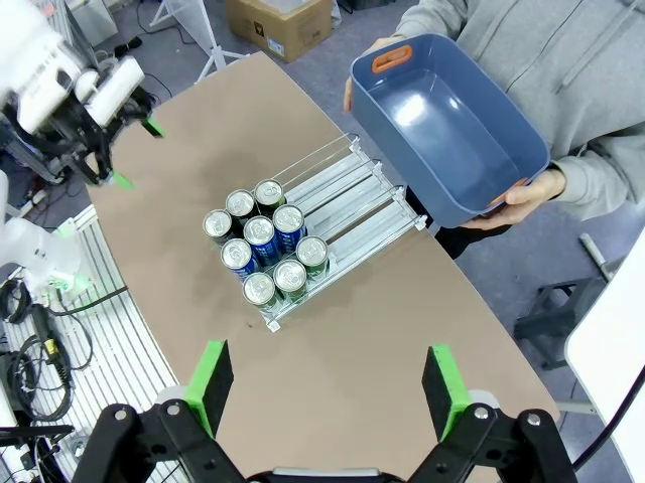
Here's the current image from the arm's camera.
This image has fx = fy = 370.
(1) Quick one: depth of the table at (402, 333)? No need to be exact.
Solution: 68 centimeters.
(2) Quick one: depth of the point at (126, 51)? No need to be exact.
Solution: 208 centimeters.
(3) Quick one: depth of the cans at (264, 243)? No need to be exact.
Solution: 58 centimeters.
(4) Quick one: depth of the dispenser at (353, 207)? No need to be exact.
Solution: 75 centimeters.
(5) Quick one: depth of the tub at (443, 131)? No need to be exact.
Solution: 55 centimeters.
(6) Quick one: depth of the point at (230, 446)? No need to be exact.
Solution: 61 centimeters.
